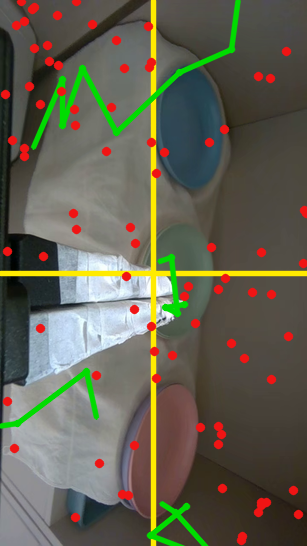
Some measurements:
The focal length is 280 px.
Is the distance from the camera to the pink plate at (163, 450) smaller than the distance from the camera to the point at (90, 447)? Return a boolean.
False
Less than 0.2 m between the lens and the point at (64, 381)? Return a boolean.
False
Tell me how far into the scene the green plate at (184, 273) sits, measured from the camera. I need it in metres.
0.504 m
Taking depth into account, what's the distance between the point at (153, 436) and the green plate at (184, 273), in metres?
0.282 m
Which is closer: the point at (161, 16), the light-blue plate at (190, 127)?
The point at (161, 16)
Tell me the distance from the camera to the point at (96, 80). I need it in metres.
0.431 m
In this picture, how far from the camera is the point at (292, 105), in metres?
0.550 m
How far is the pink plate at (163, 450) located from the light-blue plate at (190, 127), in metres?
0.575 m
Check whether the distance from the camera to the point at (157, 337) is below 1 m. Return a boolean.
True
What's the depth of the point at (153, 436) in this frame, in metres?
0.453 m
